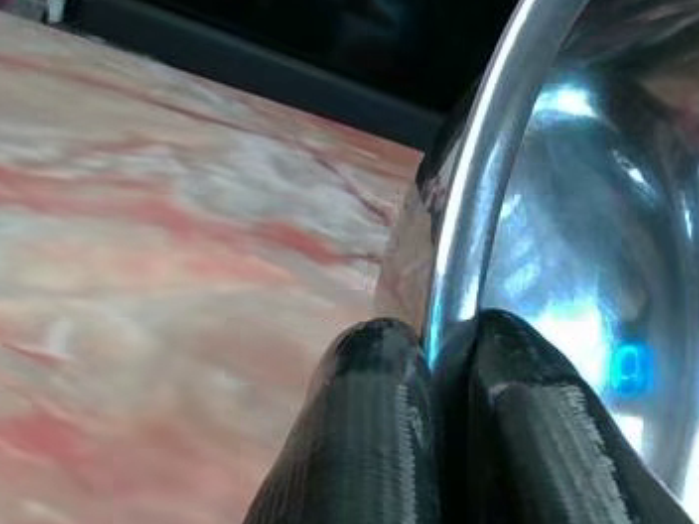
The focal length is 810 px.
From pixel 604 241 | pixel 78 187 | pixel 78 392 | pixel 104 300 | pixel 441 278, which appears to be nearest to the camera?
pixel 441 278

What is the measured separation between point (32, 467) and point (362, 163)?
0.55 m

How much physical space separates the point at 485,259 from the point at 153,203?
46.0 cm

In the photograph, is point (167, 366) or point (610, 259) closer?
point (610, 259)

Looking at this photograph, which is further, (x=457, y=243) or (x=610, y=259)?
(x=610, y=259)

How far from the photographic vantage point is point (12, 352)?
338mm

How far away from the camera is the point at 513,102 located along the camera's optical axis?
0.09m

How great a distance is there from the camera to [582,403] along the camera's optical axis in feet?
0.24

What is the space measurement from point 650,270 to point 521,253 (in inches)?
1.82

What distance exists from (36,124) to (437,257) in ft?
1.79

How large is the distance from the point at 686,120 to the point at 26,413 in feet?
0.83

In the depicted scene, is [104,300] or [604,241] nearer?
[604,241]

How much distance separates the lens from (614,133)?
0.552 feet

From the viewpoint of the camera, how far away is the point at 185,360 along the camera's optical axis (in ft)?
1.25

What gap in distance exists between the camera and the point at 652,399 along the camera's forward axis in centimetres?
18.5

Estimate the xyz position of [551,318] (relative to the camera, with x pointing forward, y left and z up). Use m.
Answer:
(0.159, -0.040, -0.012)

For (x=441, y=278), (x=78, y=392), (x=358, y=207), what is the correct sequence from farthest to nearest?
(x=358, y=207) > (x=78, y=392) > (x=441, y=278)

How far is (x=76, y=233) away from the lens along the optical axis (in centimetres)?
45.2

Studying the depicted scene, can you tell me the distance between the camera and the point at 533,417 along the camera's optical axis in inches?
2.81

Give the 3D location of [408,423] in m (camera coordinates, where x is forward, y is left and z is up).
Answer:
(0.069, -0.005, -0.014)

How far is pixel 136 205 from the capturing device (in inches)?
20.22

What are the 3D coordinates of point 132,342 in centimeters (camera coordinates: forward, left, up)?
(37.7, 10.0, -3.8)

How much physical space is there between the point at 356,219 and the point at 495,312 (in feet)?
1.82
